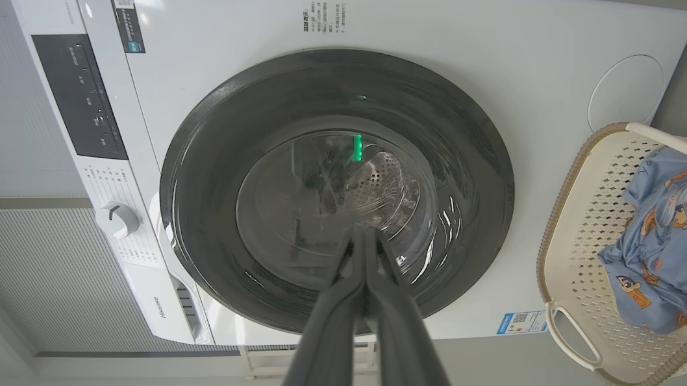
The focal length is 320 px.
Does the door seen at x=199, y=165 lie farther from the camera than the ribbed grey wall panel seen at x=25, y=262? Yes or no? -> No.
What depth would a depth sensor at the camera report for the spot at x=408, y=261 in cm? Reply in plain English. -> Judging by eye, the spot at x=408, y=261 is 51 cm from the camera.
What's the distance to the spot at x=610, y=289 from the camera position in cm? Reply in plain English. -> In camera coordinates, the spot at x=610, y=289 has a depth of 45 cm.
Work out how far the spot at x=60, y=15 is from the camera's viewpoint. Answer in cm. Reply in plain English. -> The estimated depth of the spot at x=60, y=15 from the camera is 33 cm.
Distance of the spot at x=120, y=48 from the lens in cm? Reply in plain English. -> The camera sees the spot at x=120, y=48 at a depth of 34 cm.
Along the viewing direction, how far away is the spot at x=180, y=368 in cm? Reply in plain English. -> The camera is separated from the spot at x=180, y=368 by 149 cm.
